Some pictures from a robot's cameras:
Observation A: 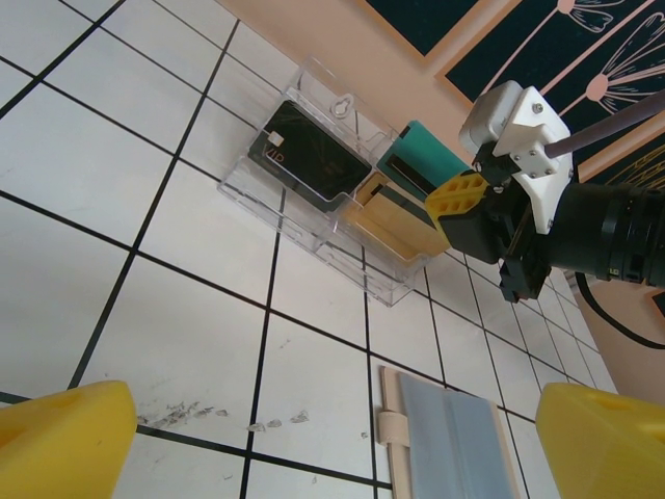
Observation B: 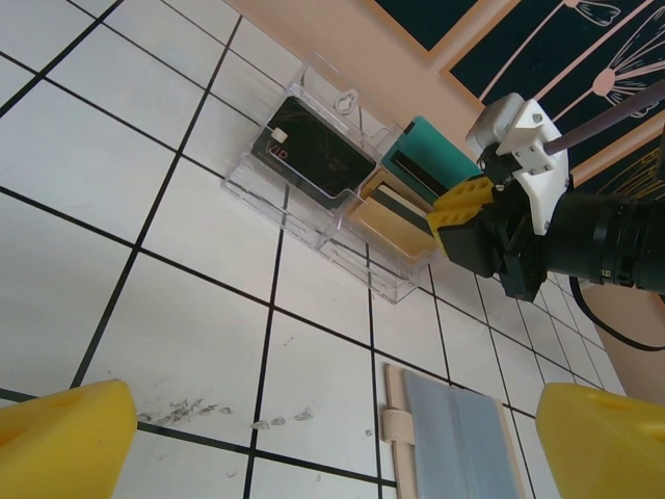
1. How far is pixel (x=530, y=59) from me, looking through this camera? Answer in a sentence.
The range from the camera to pixel (x=530, y=59) is 58.3 cm.
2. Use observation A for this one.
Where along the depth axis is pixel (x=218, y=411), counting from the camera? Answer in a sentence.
The picture puts pixel (x=218, y=411) at a depth of 23.6 cm.
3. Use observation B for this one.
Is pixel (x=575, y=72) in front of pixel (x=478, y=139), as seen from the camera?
no
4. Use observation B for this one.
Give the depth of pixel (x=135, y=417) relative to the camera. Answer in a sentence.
The distance between the camera and pixel (x=135, y=417) comes out to 9.7 cm.
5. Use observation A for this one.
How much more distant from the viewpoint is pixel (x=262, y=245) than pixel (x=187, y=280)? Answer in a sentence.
Pixel (x=262, y=245) is more remote from the camera than pixel (x=187, y=280) by 6.2 cm.
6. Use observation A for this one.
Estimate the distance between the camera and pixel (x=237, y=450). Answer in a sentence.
The range from the camera to pixel (x=237, y=450) is 23.1 cm.
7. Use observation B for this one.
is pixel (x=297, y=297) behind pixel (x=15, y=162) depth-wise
yes
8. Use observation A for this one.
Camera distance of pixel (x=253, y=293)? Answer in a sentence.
Relative to the camera, pixel (x=253, y=293) sits at a depth of 29.9 cm.
